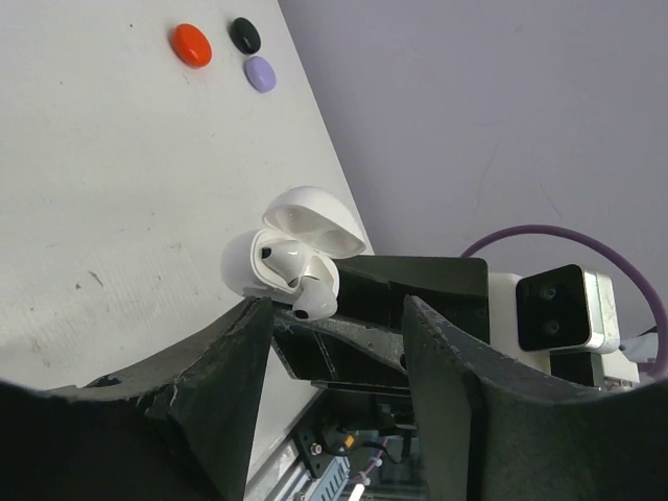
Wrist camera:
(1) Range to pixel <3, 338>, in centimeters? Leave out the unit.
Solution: 27.4
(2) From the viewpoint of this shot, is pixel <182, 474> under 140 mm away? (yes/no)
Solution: yes
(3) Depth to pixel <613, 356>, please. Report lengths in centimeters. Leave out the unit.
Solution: 19.6
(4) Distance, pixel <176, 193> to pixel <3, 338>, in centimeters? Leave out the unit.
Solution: 20.0
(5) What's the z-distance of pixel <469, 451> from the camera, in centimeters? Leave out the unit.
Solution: 7.1
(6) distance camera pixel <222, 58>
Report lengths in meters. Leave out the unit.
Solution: 0.537
